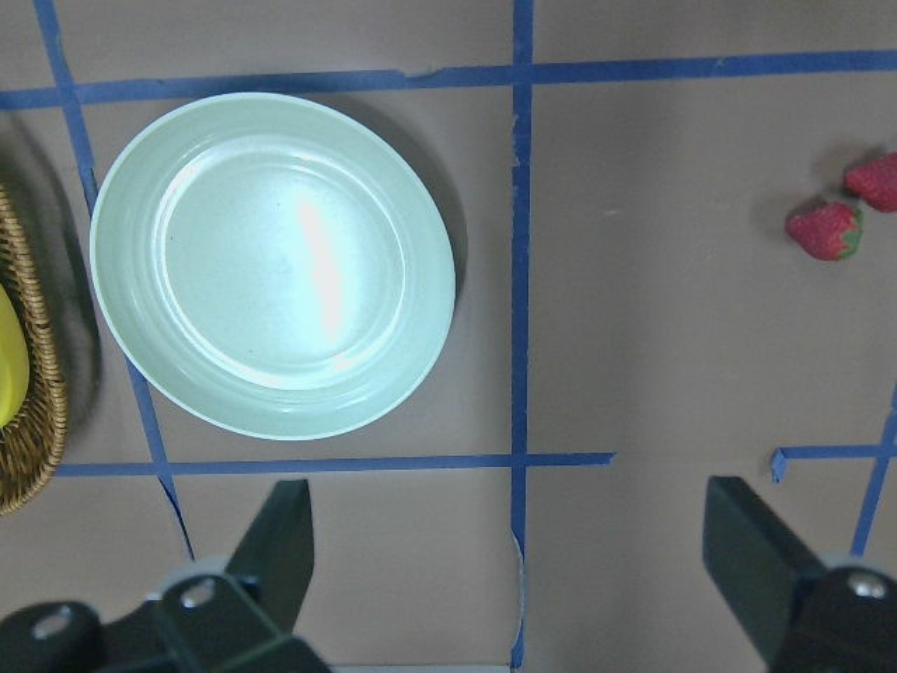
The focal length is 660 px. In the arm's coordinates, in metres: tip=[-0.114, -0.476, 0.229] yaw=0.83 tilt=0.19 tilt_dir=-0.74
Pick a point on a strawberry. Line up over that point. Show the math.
Strawberry: pixel (827, 232)
Going straight down, the gripper lands at: (487, 246)
Offset right in the picture ≈ 0.176 m
Offset up in the picture ≈ 0.011 m
Picture right, in the arm's axes = (cos(yaw), sin(yaw)) = (cos(0.83), sin(0.83)) = (0.675, 0.738)
Picture up, in the arm's axes = (-sin(yaw), cos(yaw)) = (-0.738, 0.675)
Move = offset right * picture right + offset up * picture up = 0.176 * (0.675, 0.738) + 0.011 * (-0.738, 0.675) = (0.111, 0.137) m
New position = tip + move = (-0.114, -0.476) + (0.111, 0.137) = (-0.003, -0.339) m
Distance to move = sqrt(0.111^2 + 0.137^2) = 0.176 m
Already lined up (within 0.02 m)? 0.176 >= 0.02, so no
